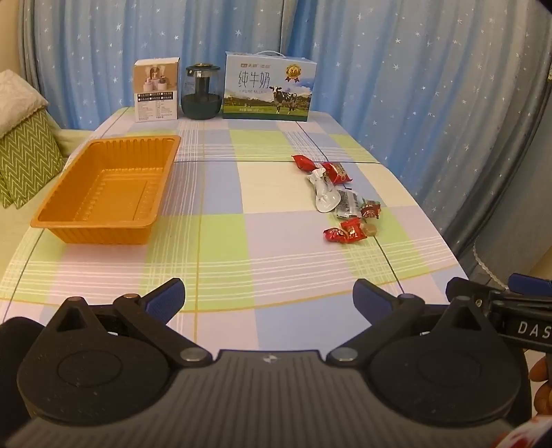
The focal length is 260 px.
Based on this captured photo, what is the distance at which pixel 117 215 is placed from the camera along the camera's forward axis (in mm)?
382

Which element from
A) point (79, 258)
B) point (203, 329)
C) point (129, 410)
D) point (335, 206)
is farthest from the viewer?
point (335, 206)

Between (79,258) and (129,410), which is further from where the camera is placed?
(79,258)

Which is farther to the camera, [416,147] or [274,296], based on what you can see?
[416,147]

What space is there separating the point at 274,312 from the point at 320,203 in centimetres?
23.8

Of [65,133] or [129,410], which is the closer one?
[129,410]

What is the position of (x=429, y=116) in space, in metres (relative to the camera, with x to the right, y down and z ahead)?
(0.714, -0.456, 0.928)

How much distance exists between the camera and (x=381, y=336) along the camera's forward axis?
6.3 cm

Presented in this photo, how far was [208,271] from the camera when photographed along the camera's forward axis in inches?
13.15

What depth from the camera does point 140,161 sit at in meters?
0.482

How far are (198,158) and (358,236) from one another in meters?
0.370

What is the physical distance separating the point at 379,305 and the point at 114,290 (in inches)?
12.32

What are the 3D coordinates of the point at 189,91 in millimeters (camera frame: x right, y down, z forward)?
(-240, -383, 684)

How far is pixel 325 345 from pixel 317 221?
221 mm

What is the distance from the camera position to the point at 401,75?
2.627 feet

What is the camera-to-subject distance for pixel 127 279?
30.1 centimetres

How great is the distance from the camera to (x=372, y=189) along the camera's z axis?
1.765 ft

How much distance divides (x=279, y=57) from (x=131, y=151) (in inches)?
19.53

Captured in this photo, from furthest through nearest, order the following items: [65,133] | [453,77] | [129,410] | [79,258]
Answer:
[65,133] > [453,77] > [79,258] > [129,410]

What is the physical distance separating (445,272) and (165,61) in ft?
2.792

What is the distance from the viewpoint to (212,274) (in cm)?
33.0

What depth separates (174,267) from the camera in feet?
1.076

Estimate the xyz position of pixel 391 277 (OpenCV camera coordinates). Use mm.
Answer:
(189, 91, 359)
